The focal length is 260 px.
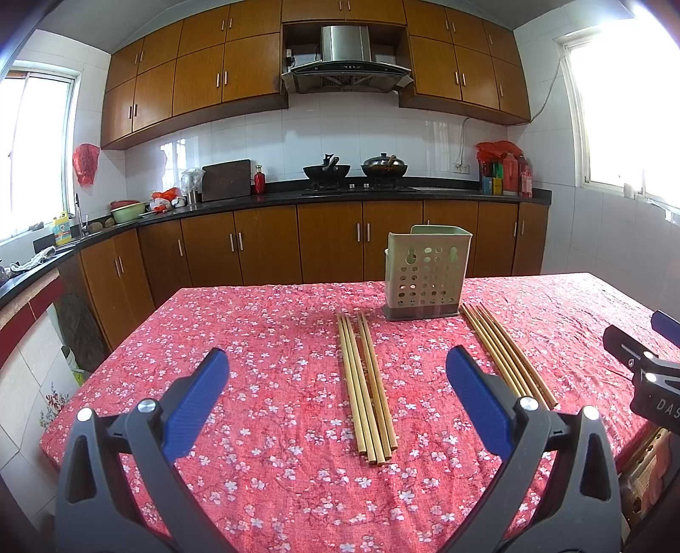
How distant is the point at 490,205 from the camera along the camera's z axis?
1490 millimetres

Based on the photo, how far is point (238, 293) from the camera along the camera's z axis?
522mm

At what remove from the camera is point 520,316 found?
1.266 ft

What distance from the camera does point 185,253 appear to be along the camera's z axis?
145.0cm

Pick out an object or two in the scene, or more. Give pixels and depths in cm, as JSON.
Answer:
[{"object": "red floral cloth", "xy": [264, 340], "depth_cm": 36.4}, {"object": "dark counter", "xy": [297, 199], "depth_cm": 140.5}, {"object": "pale green perforated utensil holder", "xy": [427, 272], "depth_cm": 37.8}]

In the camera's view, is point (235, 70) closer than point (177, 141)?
Yes

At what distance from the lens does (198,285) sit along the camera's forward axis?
5.019ft

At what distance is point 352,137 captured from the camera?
1.799m

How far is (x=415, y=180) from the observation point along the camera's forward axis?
194.0 centimetres

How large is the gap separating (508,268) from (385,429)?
191.2 cm

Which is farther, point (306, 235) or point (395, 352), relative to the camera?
point (306, 235)

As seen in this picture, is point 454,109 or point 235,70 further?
point 454,109

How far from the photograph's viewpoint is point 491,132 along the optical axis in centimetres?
181.9

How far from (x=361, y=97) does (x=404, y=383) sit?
6.851 ft

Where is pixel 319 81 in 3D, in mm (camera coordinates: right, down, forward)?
(-139, -1360, 1439)

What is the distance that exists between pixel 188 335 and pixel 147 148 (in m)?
2.312

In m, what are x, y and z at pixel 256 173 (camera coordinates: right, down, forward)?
(-0.622, -0.784, 1.785)

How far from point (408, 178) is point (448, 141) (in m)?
0.504
